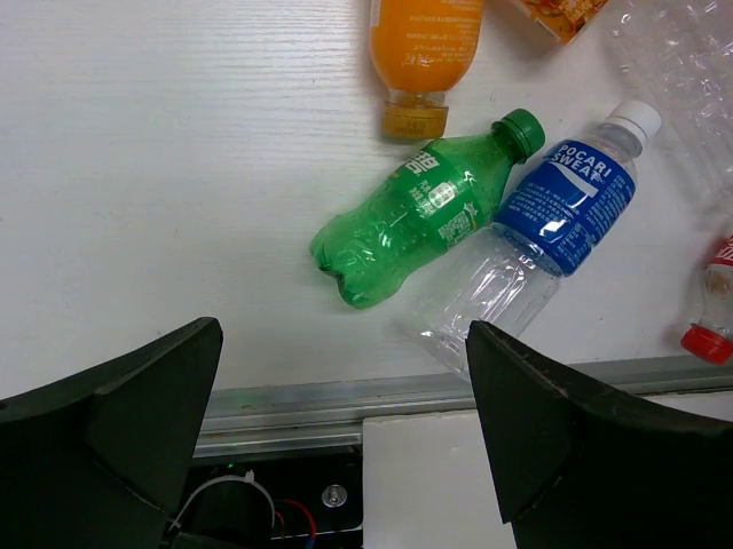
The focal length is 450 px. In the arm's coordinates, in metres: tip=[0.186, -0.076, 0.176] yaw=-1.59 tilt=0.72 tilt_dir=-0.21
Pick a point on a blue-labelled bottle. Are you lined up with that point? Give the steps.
Blue-labelled bottle: at (545, 229)
Spot straight below the gripper: (317, 269)
Error right in the picture ≈ 0.135 m
Error up in the picture ≈ 0.025 m
Picture right, in the arm's axes = (cos(yaw), sin(yaw)) = (cos(-1.59), sin(-1.59)) = (-0.019, -1.000)
Picture up, in the arm's axes = (-sin(yaw), cos(yaw)) = (1.000, -0.019)
Move = error right × picture right + error up × picture up = 0.135 × (-0.019, -1.000) + 0.025 × (1.000, -0.019) = (0.022, -0.135) m
Target = tip + move = (0.186, -0.076) + (0.022, -0.135) = (0.208, -0.211) m
Distance to move = √(0.022² + (-0.135)²) = 0.137 m
Lined up (within 0.02 m)? 0.137 ≥ 0.02, so no
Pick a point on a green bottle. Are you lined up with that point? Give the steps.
Green bottle: at (443, 193)
Spot straight below the gripper: (317, 269)
Error right in the picture ≈ 0.071 m
Error up in the picture ≈ 0.045 m
Picture right, in the arm's axes = (cos(yaw), sin(yaw)) = (cos(-1.59), sin(-1.59)) = (-0.019, -1.000)
Picture up, in the arm's axes = (-sin(yaw), cos(yaw)) = (1.000, -0.019)
Move = error right × picture right + error up × picture up = 0.071 × (-0.019, -1.000) + 0.045 × (1.000, -0.019) = (0.044, -0.072) m
Target = tip + move = (0.186, -0.076) + (0.044, -0.072) = (0.230, -0.148) m
Distance to move = √(0.044² + (-0.072)²) = 0.084 m
Lined up (within 0.02 m)? 0.084 ≥ 0.02, so no
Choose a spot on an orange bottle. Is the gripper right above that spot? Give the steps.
Orange bottle: at (424, 39)
Spot straight below the gripper: (317, 269)
Error right in the picture ≈ 0.058 m
Error up in the picture ≈ 0.126 m
Picture right, in the arm's axes = (cos(yaw), sin(yaw)) = (cos(-1.59), sin(-1.59)) = (-0.019, -1.000)
Picture up, in the arm's axes = (-sin(yaw), cos(yaw)) = (1.000, -0.019)
Move = error right × picture right + error up × picture up = 0.058 × (-0.019, -1.000) + 0.126 × (1.000, -0.019) = (0.125, -0.060) m
Target = tip + move = (0.186, -0.076) + (0.125, -0.060) = (0.311, -0.136) m
Distance to move = √(0.125² + (-0.060)²) = 0.139 m
Lined up (within 0.02 m)? 0.139 ≥ 0.02, so no
